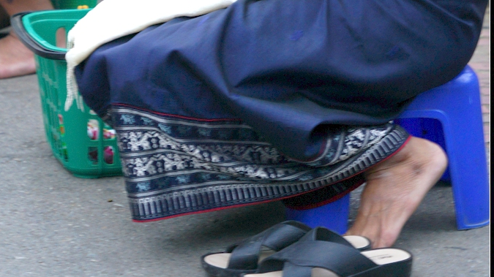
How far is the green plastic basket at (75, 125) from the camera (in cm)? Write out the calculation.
Endpoints: (48, 10), (86, 177)
Real size ≈ 39.1 cm
Size in the image = √((86 - 48)² + (177 - 10)²) = 171 px
Focal length ≈ 2030 px
Distance = focal length × real size / size in the image = 2030 × 39.1 / 171 = 464.2 cm
